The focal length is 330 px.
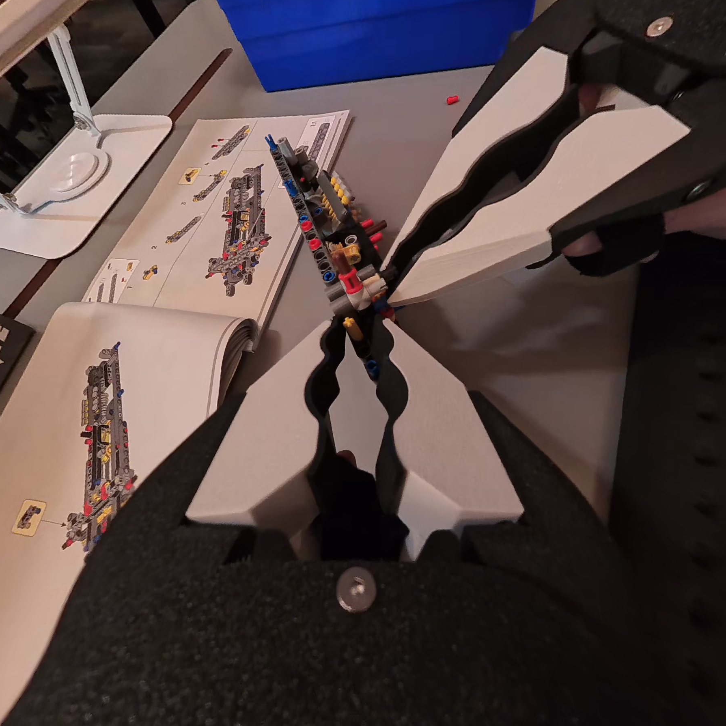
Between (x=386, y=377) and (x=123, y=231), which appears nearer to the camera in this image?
(x=386, y=377)

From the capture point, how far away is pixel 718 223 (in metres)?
0.124

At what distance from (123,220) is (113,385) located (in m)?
0.206

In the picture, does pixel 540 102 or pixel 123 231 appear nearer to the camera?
pixel 540 102

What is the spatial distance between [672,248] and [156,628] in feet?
0.925

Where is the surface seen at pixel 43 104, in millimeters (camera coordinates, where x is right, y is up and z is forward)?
(-1786, 1443, 1817)

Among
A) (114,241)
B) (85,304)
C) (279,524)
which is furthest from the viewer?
(114,241)

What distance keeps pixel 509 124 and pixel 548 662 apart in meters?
0.150

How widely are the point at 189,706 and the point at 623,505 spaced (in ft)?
0.625

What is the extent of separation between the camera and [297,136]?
33.7 centimetres

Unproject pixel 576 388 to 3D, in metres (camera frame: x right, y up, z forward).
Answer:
(0.126, -0.015, 0.192)

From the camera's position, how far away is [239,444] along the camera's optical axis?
0.079m

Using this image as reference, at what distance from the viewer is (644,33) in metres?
0.097

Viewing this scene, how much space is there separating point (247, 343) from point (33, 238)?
0.325 meters

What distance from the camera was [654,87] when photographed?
9.8 centimetres

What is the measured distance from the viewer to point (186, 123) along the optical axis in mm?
396

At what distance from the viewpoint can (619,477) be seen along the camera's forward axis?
0.542 feet

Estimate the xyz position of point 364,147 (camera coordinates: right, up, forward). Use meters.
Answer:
(0.001, 0.208, 0.315)

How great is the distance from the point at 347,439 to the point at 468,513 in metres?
0.147

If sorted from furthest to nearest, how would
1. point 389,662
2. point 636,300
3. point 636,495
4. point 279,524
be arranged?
point 636,300 → point 636,495 → point 279,524 → point 389,662

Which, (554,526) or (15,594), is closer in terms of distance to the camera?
(554,526)

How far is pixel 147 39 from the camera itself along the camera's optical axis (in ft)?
7.350

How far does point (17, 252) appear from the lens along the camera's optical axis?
356 mm
